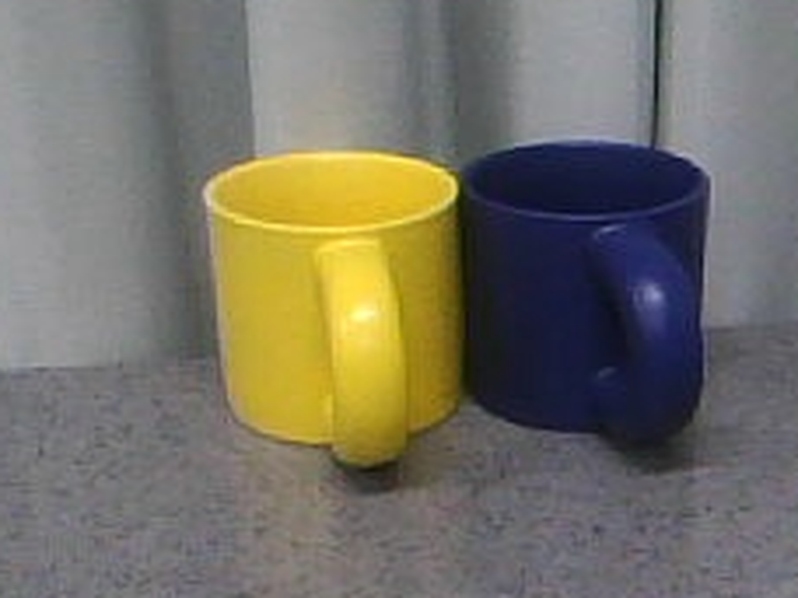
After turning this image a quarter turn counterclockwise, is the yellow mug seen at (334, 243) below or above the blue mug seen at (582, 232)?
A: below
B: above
A
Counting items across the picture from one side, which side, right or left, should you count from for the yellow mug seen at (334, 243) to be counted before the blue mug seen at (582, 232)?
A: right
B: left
B
